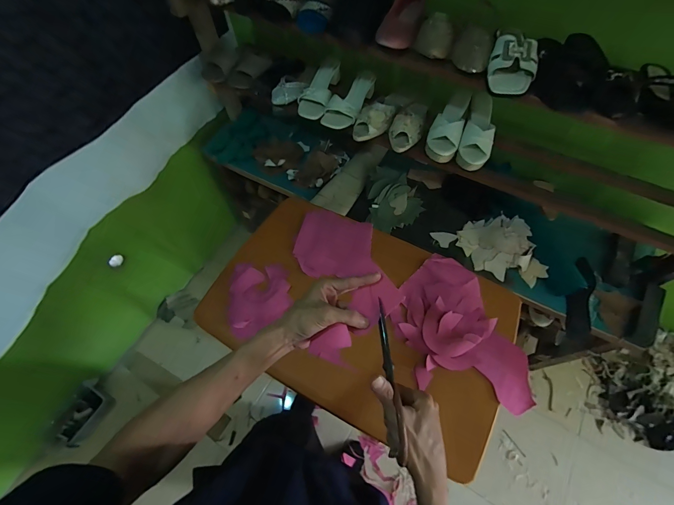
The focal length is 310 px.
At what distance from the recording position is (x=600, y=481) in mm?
1195

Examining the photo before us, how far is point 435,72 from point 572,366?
4.629 ft

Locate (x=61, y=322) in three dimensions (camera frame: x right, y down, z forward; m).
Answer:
(-0.887, 0.225, 1.007)

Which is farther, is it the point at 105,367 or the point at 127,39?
the point at 105,367

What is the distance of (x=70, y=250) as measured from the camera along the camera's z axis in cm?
98.0

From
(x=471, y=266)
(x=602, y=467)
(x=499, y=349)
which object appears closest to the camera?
(x=499, y=349)

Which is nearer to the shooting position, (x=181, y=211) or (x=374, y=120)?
(x=374, y=120)

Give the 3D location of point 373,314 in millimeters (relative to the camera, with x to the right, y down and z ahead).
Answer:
(52, 89, 451)

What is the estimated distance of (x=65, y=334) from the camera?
1027 millimetres

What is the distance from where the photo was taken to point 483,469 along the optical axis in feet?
4.03

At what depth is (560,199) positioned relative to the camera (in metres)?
1.09

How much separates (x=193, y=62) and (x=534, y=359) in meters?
1.75

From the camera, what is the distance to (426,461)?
1.178ft

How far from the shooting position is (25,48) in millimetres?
685

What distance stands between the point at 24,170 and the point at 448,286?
1.14m

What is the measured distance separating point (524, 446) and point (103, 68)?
1949 millimetres

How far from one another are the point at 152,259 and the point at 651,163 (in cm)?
176.9

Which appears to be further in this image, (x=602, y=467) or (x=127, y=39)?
(x=602, y=467)

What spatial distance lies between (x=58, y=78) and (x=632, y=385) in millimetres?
2236

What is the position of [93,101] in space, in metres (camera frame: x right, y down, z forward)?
(-0.675, -0.420, 0.867)

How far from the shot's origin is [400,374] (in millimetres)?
728

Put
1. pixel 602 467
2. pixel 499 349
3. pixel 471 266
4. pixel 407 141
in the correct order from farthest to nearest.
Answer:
pixel 602 467 → pixel 471 266 → pixel 407 141 → pixel 499 349

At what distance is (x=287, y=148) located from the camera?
3.993ft
